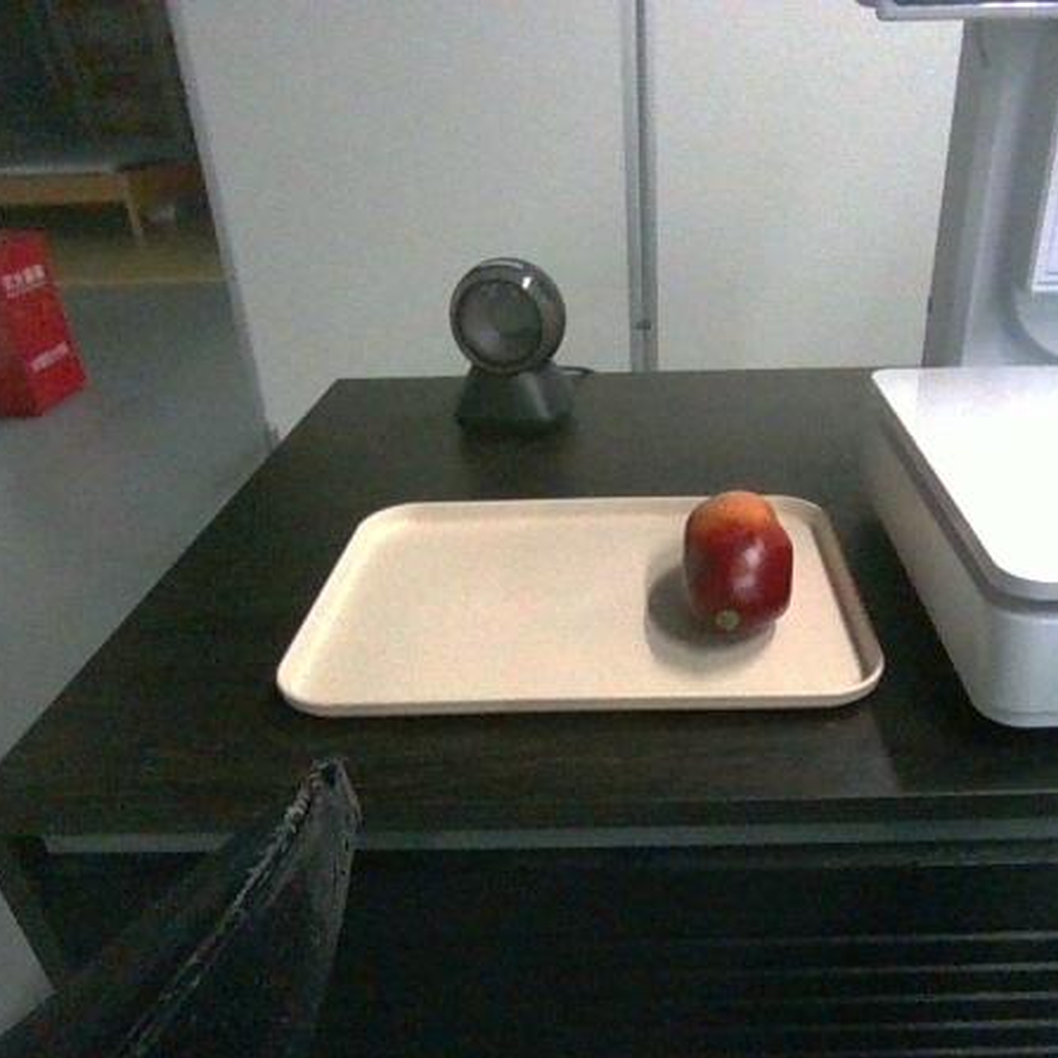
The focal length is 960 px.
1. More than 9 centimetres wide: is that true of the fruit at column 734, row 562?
Nope
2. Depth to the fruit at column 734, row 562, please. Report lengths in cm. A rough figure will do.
About 48 centimetres
